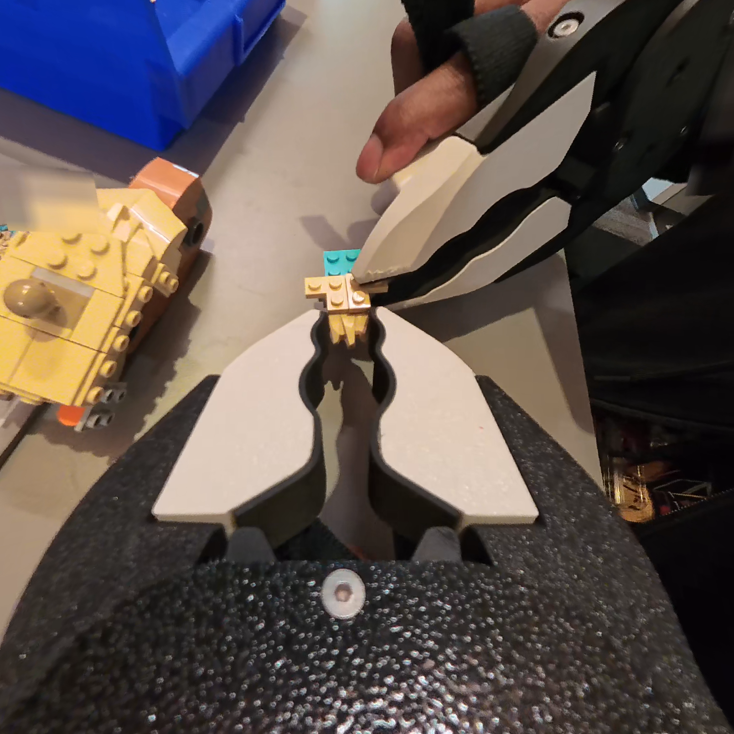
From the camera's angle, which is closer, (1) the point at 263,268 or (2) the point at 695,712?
(2) the point at 695,712

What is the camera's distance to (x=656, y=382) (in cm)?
23.0

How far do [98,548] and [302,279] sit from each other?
0.147 m

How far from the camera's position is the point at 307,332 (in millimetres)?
110

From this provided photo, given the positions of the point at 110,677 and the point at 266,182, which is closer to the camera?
the point at 110,677

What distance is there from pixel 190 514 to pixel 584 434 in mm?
206

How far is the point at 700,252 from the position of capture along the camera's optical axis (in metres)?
0.228

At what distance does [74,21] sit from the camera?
0.125 metres

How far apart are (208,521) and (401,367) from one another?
56 millimetres

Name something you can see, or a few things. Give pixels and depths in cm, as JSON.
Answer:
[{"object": "large tan lego model", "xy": [67, 308], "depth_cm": 9.7}, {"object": "blue bin", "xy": [110, 10], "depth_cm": 11.9}, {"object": "grey table", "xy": [271, 171], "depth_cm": 20.2}]

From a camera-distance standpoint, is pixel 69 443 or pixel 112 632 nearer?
pixel 112 632

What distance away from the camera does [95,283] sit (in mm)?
99

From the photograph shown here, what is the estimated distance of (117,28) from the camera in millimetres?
125

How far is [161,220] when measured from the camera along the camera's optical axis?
116 millimetres

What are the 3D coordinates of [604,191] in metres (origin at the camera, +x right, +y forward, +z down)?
(0.096, 0.151, -0.072)

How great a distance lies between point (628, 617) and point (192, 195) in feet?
0.539

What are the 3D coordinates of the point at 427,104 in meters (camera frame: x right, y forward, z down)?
(0.020, 0.117, -0.087)

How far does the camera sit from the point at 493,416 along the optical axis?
0.278 ft
